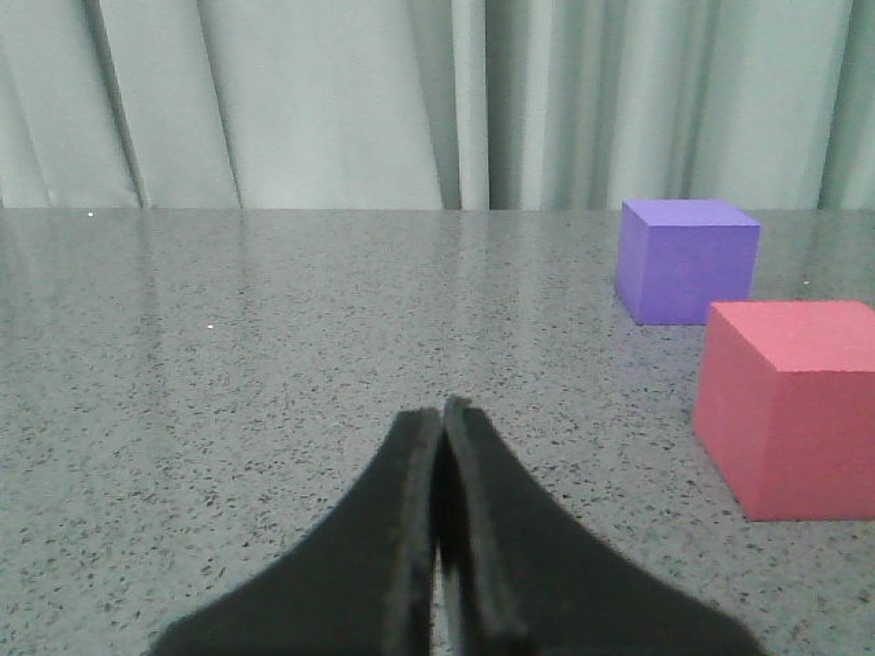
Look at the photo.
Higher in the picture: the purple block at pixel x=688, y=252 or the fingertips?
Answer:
the purple block at pixel x=688, y=252
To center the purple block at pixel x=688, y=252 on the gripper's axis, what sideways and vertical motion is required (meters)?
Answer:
right 0.142 meters, down 0.034 meters
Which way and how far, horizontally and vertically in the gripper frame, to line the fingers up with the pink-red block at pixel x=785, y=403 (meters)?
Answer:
right 0.115 meters, down 0.037 meters
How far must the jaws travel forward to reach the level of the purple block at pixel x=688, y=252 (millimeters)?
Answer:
261 millimeters
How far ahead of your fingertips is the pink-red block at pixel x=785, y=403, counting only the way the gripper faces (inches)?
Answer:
3.8 inches
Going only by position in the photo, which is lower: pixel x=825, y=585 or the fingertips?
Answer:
pixel x=825, y=585
